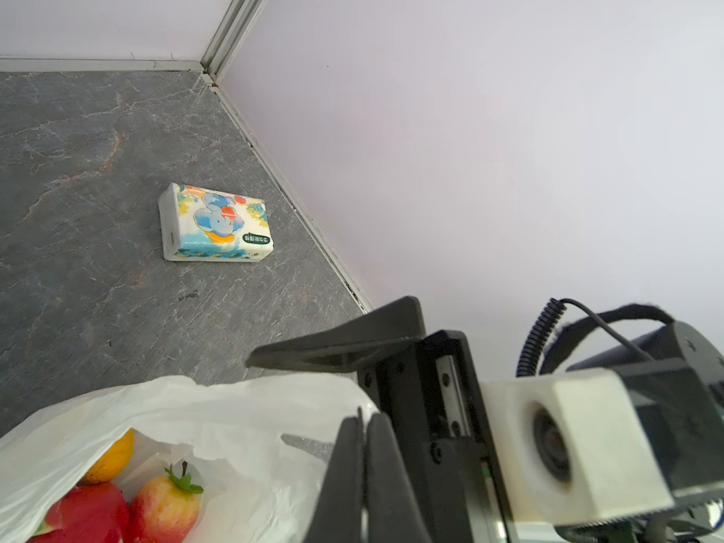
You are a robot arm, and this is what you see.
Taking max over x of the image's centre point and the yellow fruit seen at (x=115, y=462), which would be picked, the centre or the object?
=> The centre
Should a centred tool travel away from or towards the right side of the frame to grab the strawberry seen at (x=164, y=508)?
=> Away from
